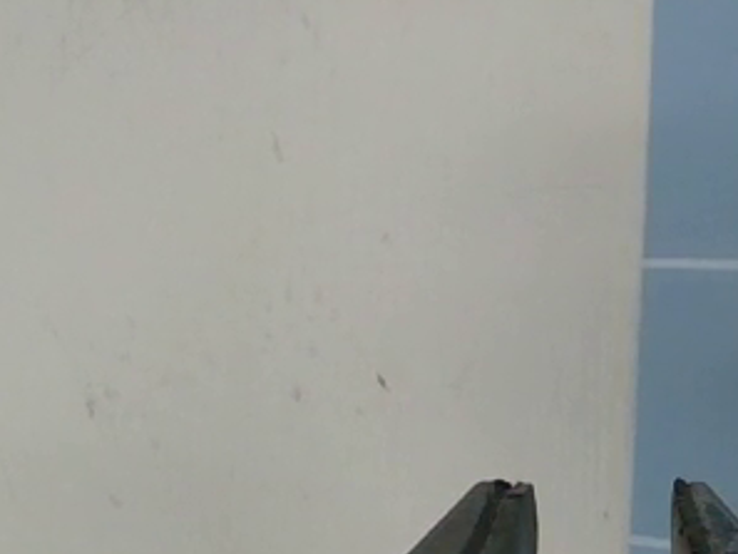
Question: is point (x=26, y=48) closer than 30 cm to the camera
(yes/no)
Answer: No

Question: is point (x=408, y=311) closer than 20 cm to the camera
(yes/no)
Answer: No

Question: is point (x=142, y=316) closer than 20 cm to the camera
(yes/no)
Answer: No

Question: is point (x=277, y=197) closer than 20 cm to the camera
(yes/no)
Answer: No

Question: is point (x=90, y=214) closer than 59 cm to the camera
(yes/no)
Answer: Yes

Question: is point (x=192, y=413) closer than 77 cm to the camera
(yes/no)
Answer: Yes

